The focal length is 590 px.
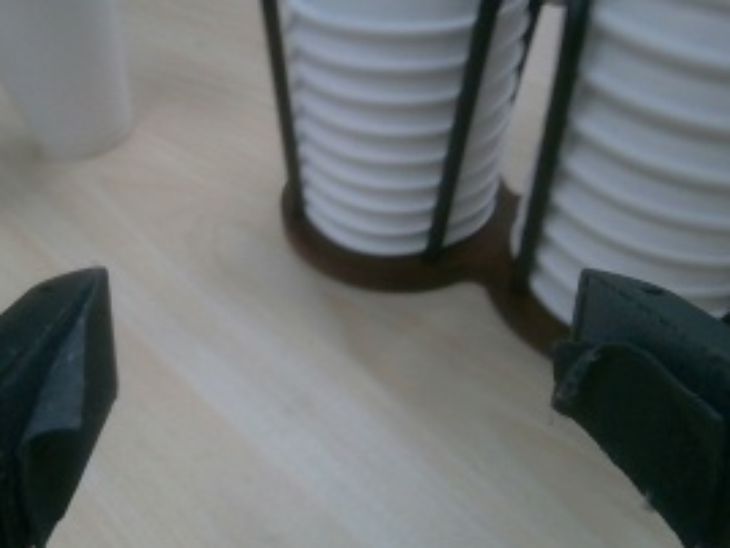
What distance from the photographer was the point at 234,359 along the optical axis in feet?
0.756

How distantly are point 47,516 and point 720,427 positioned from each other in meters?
0.079

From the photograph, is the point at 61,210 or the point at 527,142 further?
the point at 527,142

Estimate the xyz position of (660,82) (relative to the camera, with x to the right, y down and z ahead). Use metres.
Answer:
(0.075, -0.049, 0.161)

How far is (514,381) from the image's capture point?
224 millimetres

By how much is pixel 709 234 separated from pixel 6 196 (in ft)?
1.068

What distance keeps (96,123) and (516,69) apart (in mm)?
232

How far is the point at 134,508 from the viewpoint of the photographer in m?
0.187

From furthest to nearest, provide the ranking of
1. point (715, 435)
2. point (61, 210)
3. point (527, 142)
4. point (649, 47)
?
point (527, 142) > point (61, 210) > point (649, 47) > point (715, 435)

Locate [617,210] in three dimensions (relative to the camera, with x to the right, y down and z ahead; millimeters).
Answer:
(75, -19, 189)

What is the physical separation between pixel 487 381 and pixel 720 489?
0.495ft

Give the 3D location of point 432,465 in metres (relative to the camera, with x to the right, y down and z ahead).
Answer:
(0.022, 0.063, 0.201)

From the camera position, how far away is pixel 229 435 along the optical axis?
207 millimetres

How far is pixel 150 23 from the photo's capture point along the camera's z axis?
0.472 metres

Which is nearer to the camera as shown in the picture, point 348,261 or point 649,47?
point 649,47

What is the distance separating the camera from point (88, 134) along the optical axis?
1.059 feet

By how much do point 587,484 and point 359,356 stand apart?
0.283ft

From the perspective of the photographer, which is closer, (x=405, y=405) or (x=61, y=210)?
(x=405, y=405)

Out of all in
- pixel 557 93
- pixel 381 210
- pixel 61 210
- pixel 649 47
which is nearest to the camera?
pixel 649 47

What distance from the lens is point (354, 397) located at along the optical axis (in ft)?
0.719

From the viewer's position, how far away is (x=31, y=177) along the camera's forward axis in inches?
12.58

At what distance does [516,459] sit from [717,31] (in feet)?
0.439

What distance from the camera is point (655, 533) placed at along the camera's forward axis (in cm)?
18.8
